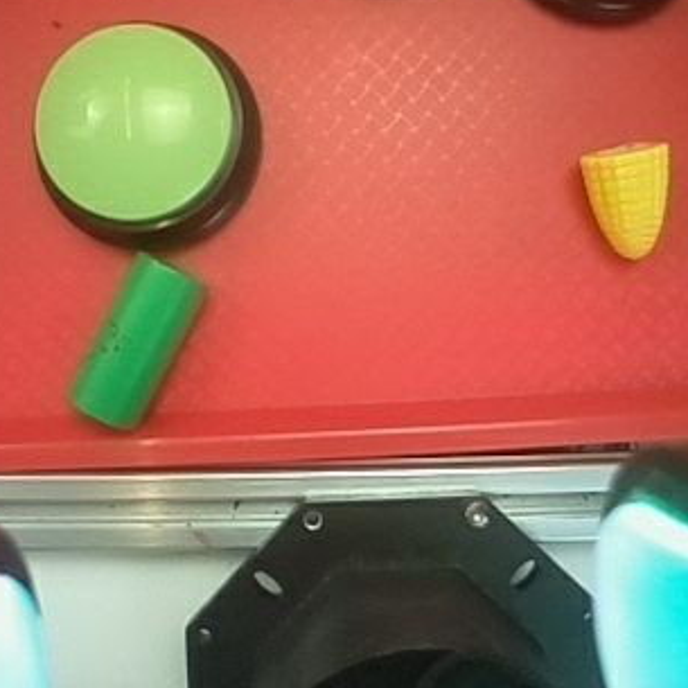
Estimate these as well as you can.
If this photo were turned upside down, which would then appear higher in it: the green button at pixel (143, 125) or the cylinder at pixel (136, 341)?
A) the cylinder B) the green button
A)

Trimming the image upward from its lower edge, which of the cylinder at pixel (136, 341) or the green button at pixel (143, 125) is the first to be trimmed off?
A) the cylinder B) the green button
A)

